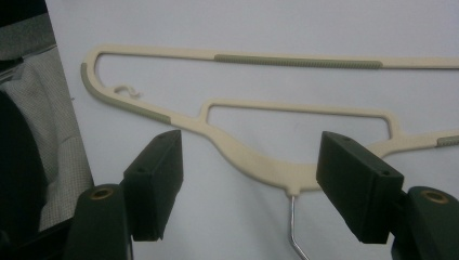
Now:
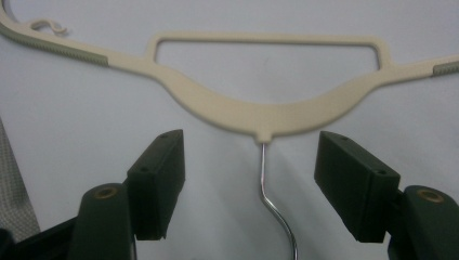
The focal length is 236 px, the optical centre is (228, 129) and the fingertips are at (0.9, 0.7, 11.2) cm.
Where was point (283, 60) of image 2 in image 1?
[310, 126]
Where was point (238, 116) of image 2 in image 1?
[273, 172]
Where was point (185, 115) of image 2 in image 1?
[230, 168]
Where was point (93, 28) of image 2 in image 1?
[160, 93]
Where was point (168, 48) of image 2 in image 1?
[217, 111]
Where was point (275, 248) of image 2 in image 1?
out of view
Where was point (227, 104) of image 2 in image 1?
[264, 161]
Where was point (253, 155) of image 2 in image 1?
[284, 206]
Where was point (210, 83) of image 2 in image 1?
[250, 143]
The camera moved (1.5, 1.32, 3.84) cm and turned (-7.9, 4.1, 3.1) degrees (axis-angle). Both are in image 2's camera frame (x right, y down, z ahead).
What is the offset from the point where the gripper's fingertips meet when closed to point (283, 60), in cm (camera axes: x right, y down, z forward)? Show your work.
Same point in image 1: (310, 126)
Lens distortion: small
Without the rotation = (310, 126) rotated by (7.9, -4.1, -3.1) degrees = (291, 90)
Shift in y = 90 - 60 = 30 px
Pixels from centre = 90 - 129 = -39 px
Depth = (focal length * move down - pixels from centre * move ahead) / shift = (236 * 1.32 - (-39) * 3.84) / 30 = (311.52 - (-149.76)) / 30 = 461.28 / 30 = 15.4 cm
Right of the camera = (x - centre x) * depth / focal length = (283 - 228) * 15.4 / 236 = 3.6 cm
Down from the camera = (y - centre y) * depth / focal length = (60 - 129) * 15.4 / 236 = -4.5 cm
Offset = (right, down, depth) - fingertips = (3.6, -4.5, 15.4) - (0.9, 0.7, 11.2) = (2.7, -5.2, 4.2) cm
Would the fingertips close on that exact spot? no
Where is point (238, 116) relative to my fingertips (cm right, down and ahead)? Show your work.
Same point in image 1: (273, 172)
Lens distortion: small
Without the rotation = (273, 172) rotated by (7.9, -4.1, -3.1) degrees = (256, 137)
Shift in y = 137 - 116 = 21 px
Pixels from centre = 137 - 129 = 8 px
Depth = (focal length * move down - pixels from centre * move ahead) / shift = (236 * 1.32 - 8 * 3.84) / 21 = (311.52 - 30.72) / 21 = 280.8 / 21 = 13.4 cm
Right of the camera = (x - centre x) * depth / focal length = (238 - 228) * 13.4 / 236 = 0.6 cm
Down from the camera = (y - centre y) * depth / focal length = (116 - 129) * 13.4 / 236 = -0.7 cm
Offset = (right, down, depth) - fingertips = (0.6, -0.7, 13.4) - (0.9, 0.7, 11.2) = (-0.3, -1.4, 2.2) cm
Would the fingertips close on that exact spot? no
